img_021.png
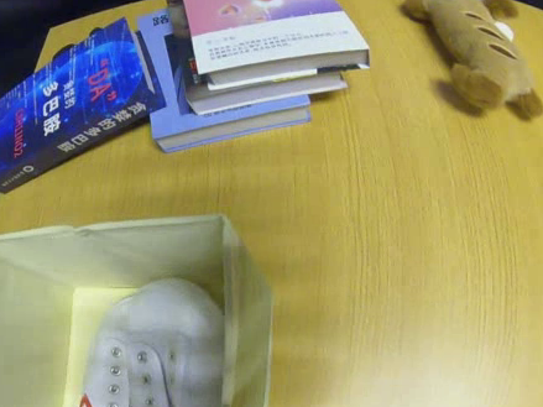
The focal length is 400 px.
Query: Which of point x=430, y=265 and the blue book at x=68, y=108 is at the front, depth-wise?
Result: point x=430, y=265
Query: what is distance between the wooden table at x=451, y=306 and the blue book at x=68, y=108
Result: 17.9 inches
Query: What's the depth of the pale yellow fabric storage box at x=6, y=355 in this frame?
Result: 9.5 inches
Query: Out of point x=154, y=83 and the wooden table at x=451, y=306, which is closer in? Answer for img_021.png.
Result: the wooden table at x=451, y=306
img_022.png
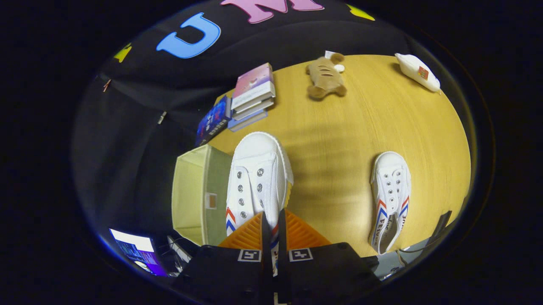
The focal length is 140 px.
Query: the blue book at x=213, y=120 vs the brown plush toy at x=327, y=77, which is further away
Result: the blue book
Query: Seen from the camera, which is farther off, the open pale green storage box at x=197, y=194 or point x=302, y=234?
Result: the open pale green storage box at x=197, y=194
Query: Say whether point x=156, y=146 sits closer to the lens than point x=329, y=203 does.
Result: no
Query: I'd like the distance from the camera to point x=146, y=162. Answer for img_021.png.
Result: 17.0 inches
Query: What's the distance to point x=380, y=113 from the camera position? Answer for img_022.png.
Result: 10.4 inches
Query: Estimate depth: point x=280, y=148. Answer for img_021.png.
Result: 16.4 inches
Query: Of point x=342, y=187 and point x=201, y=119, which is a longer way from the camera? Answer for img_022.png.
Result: point x=201, y=119
